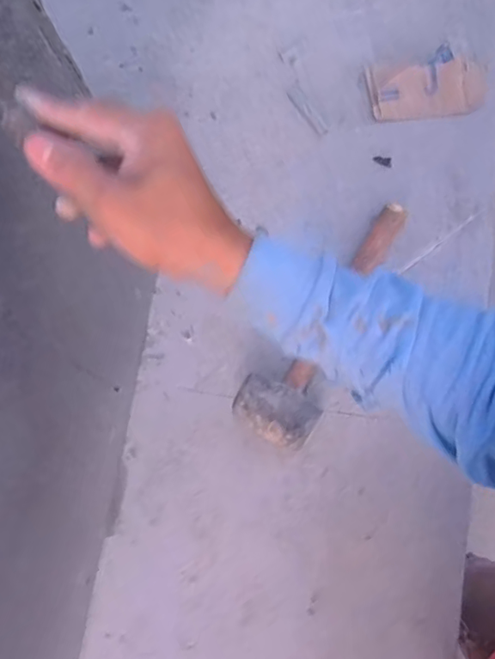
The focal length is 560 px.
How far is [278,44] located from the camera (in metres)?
0.83

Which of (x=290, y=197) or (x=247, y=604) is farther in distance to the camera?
(x=290, y=197)

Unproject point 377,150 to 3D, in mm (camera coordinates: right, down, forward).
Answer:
(177, -240, 753)

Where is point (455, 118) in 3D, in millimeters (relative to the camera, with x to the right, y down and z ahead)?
(283, -286, 750)

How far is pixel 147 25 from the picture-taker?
0.86 m

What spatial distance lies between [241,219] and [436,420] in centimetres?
46.6

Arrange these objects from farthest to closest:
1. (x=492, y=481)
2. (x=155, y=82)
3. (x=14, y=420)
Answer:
(x=155, y=82) → (x=14, y=420) → (x=492, y=481)

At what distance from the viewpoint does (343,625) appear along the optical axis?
0.60 m

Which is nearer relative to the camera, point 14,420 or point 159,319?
point 14,420

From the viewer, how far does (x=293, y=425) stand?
605 mm

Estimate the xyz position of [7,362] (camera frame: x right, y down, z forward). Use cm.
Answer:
(-17.7, 2.6, 43.5)

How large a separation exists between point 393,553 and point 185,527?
245 millimetres

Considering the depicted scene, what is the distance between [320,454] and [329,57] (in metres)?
0.56

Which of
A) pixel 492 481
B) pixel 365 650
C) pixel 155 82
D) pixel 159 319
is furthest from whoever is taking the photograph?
pixel 155 82

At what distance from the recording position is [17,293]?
0.44 metres

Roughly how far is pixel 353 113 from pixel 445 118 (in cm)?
12.5

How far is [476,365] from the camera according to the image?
1.085 feet

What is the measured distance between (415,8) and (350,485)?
27.01 inches

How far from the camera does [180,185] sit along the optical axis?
1.060ft

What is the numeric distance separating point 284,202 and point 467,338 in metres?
0.47

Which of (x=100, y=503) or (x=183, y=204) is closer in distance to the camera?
(x=183, y=204)

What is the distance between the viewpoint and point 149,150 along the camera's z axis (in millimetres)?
323

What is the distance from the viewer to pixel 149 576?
0.64 m
